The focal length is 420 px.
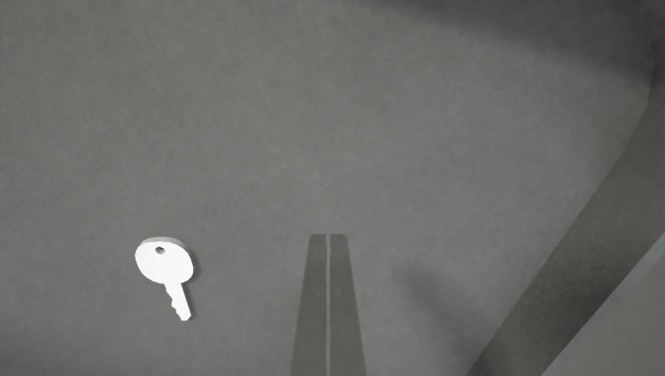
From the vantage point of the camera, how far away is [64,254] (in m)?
0.169

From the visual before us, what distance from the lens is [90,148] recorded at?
14.4 cm

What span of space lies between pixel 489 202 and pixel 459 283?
41 mm

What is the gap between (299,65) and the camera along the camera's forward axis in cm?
12.8

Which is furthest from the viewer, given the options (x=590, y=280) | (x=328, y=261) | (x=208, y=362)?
(x=208, y=362)

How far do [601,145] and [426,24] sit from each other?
0.074 metres

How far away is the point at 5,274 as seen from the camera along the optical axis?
17.6cm

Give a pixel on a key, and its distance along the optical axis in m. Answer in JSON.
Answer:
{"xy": [168, 268], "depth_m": 0.168}

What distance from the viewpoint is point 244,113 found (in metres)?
0.136

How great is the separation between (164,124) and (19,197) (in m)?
0.067

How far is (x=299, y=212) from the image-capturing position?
15.7 centimetres

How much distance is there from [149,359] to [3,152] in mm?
116

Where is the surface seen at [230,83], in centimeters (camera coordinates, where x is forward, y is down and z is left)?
(13.1, -3.3, 3.2)

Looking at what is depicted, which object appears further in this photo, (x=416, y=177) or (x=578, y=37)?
(x=416, y=177)

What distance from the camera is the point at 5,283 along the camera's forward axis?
17.8 cm

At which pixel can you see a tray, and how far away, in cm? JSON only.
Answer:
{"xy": [327, 130], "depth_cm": 13.9}

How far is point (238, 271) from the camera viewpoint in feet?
0.566

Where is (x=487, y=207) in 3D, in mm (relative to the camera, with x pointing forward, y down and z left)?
(154, 7, -57)

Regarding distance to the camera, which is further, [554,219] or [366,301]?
[366,301]
